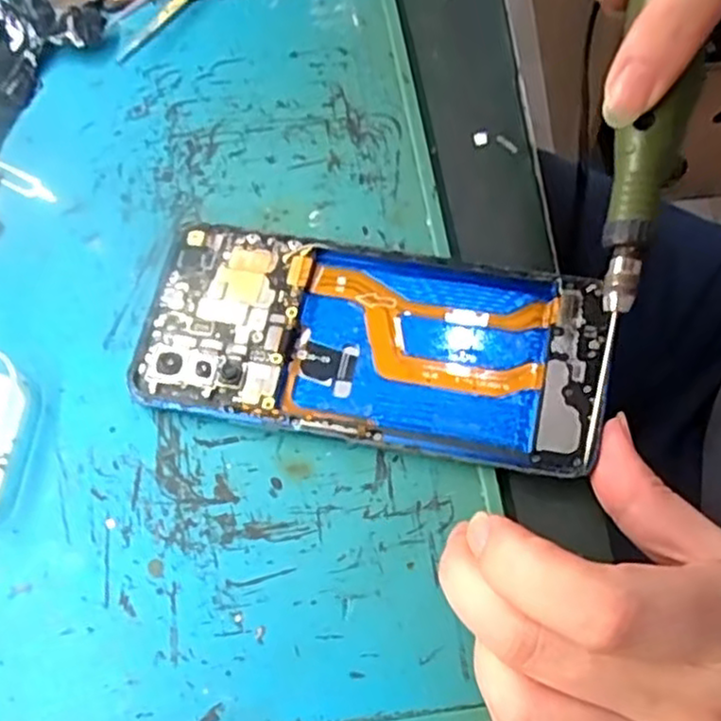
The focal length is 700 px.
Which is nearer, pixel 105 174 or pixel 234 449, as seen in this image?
pixel 234 449

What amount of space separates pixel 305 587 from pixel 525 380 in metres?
0.102

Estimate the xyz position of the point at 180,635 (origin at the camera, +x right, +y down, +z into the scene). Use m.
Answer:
(-0.057, 0.087, 0.209)

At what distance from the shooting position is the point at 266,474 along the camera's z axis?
0.771 ft

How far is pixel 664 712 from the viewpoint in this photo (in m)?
0.151

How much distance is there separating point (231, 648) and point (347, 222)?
0.162m

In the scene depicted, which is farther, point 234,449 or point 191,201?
point 191,201

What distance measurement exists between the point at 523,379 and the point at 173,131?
17.4 centimetres

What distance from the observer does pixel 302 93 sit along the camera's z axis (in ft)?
1.028

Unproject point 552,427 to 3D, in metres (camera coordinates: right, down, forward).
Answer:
(0.063, 0.024, 0.227)

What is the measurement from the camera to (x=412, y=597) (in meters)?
0.210

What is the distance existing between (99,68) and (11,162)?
54 mm

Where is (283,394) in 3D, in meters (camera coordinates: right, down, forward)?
(-0.026, 0.014, 0.242)

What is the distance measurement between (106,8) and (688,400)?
0.393 meters

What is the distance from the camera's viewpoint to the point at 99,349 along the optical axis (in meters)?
0.264

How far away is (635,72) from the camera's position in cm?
20.3

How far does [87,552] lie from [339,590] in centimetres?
8.4

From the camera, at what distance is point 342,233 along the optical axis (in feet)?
0.920

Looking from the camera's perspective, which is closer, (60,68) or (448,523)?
(448,523)

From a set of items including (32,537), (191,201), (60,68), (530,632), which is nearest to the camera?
(530,632)

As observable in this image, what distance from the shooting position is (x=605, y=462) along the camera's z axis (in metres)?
0.217

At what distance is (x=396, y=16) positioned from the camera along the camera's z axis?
331 millimetres

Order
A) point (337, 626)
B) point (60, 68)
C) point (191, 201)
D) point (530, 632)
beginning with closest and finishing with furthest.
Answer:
1. point (530, 632)
2. point (337, 626)
3. point (191, 201)
4. point (60, 68)
